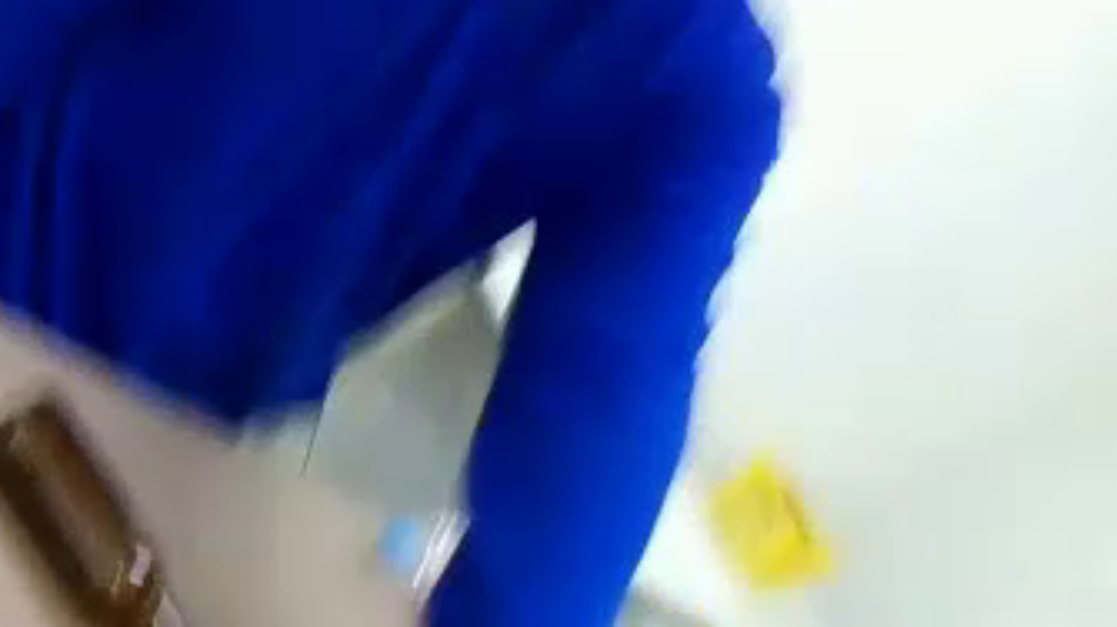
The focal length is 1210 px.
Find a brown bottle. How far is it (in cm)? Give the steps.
Position in the image: (55, 488)
Edges: (69, 598), (148, 544)
Size in pixels = sqrt((148 - 69)^2 + (598 - 544)^2) = 96 px
Real size: about 5.1 cm
Depth = focal length * real size / size in pixels = 1210 * 5.1 / 96 = 64.3 cm
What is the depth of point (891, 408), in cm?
316.2
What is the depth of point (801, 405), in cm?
302.0
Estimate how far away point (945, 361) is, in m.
3.016
